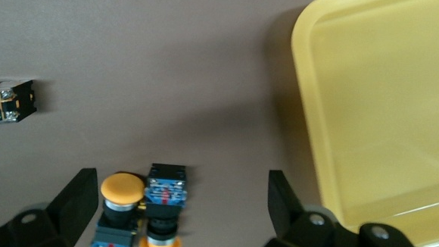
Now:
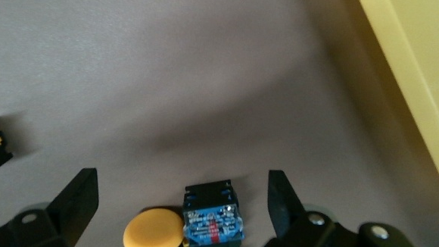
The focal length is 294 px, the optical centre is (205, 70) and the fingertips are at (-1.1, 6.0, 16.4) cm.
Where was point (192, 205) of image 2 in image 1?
[155, 175]
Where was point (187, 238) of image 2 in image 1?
[146, 196]
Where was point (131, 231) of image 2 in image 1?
[107, 183]
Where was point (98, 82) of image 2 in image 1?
[112, 74]
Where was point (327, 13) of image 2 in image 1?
[279, 71]
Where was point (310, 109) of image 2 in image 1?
[252, 131]
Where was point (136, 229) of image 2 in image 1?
[111, 183]
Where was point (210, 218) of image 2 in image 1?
[164, 186]
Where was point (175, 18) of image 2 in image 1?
[177, 46]
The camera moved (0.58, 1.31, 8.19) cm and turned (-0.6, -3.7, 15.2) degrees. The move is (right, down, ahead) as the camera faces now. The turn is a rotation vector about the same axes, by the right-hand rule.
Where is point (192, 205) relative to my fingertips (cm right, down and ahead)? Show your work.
Same point in image 1: (155, 175)
Lens distortion: small
With the camera's turn undone = (155, 175) rotated by (0.6, 3.7, -15.2) degrees = (203, 178)
Disparity in y = 178 - 205 = -27 px
Pixels from centre = 178 - 70 = 108 px
Depth = (focal length × move down - pixels from centre × move ahead) / disparity = (294 × 1.31 - 108 × 8.19) / (-27) = (385.14 - 884.52) / (-27) = -499.38 / (-27) = 18.5 cm
Right of the camera = (x - centre x) × depth / focal length = (192 - 205) × 18.5 / 294 = -0.8 cm
Down from the camera = (y - centre y) × depth / focal length = (205 - 70) × 18.5 / 294 = 8.5 cm
From the fingertips = (right, down, depth) - fingertips = (-0.8, 8.5, 18.5) - (-1.1, 6.0, 16.4) = (0.3, 2.5, 2.1) cm
Between the fingers? no
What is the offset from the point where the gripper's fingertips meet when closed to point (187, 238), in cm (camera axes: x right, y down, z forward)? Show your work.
Same point in image 1: (146, 196)
Lens distortion: small
With the camera's turn undone = (146, 196) rotated by (0.6, 3.7, -15.2) degrees = (200, 200)
Disparity in y = 200 - 238 = -38 px
Pixels from centre = 200 - 70 = 130 px
Depth = (focal length × move down - pixels from centre × move ahead) / disparity = (294 × 1.31 - 130 × 8.19) / (-38) = (385.14 - 1064.7) / (-38) = -679.56 / (-38) = 17.9 cm
Right of the camera = (x - centre x) × depth / focal length = (187 - 205) × 17.9 / 294 = -1.1 cm
Down from the camera = (y - centre y) × depth / focal length = (238 - 70) × 17.9 / 294 = 10.2 cm
From the fingertips = (right, down, depth) - fingertips = (-1.1, 10.2, 17.9) - (-1.1, 6.0, 16.4) = (0.0, 4.2, 1.5) cm
Between the fingers? no
